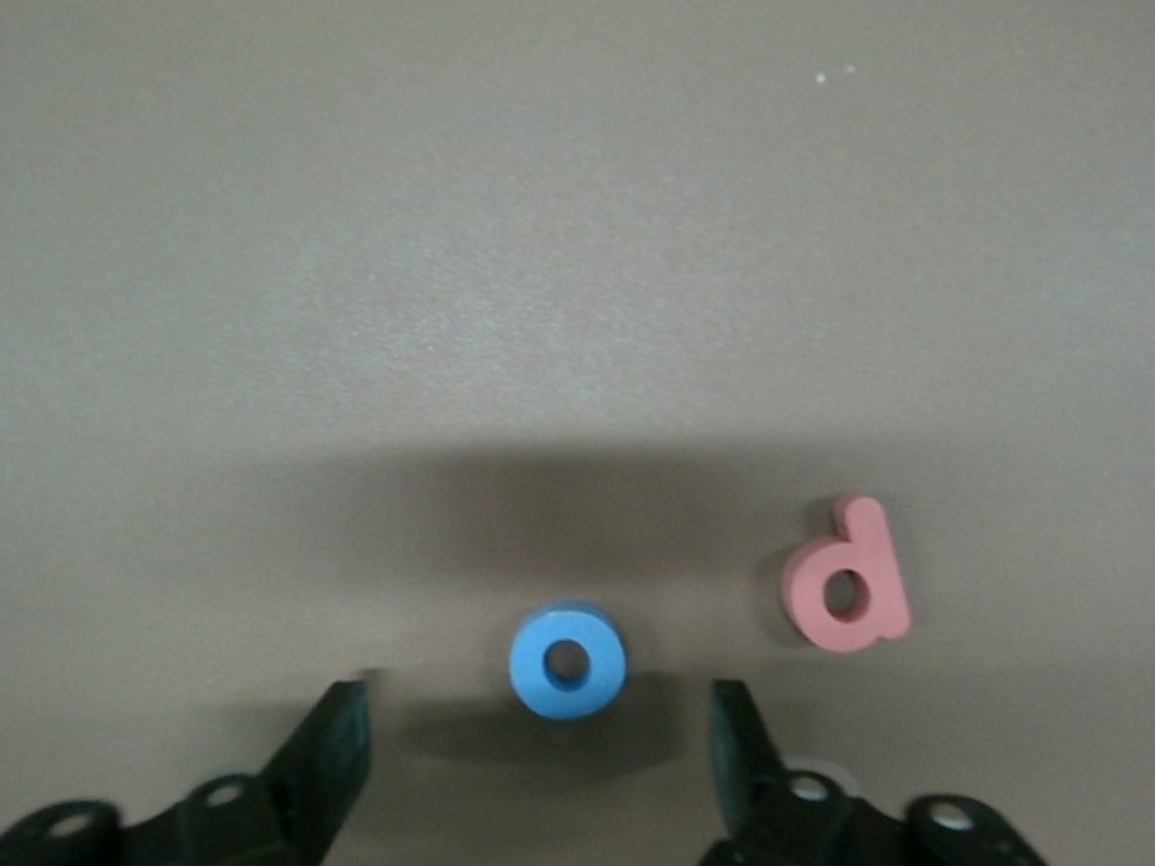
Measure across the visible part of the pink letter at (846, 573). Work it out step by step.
Real span ≈ 2.6 cm
Opposite edges: (783, 590), (896, 561)
Span in the image = √((896 − 783)² + (590 − 561)²) = 117 px
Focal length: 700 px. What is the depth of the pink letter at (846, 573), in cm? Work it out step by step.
Depth = focal length × real span / span in the image = 700 × 2.6 / 117 = 15.6 cm
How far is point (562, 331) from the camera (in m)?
0.157
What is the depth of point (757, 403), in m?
0.158
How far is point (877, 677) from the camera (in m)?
0.162
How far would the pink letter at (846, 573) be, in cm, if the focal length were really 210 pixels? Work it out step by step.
Depth = focal length × real span / span in the image = 210 × 2.6 / 117 = 4.7 cm
